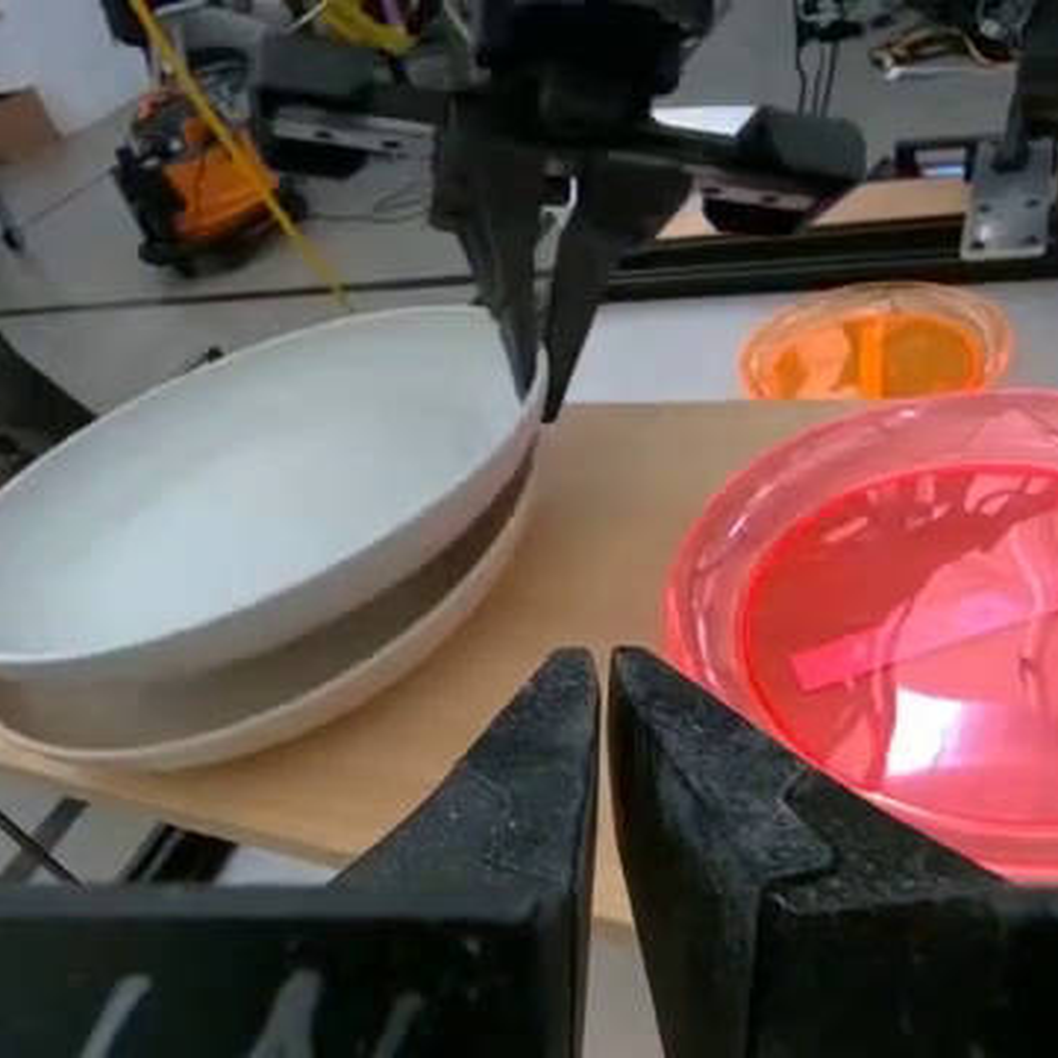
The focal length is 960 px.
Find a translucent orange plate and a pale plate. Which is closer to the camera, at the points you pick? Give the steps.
Translucent orange plate: pixel (883, 339), depth ~ 59.4 cm
Pale plate: pixel (210, 718), depth ~ 25.2 cm
Comparison: 25.2 < 59.4
Answer: pale plate
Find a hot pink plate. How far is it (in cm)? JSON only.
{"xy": [1021, 598], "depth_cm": 24.2}
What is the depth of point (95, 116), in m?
5.399
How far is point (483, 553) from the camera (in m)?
0.270
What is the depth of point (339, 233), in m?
3.695
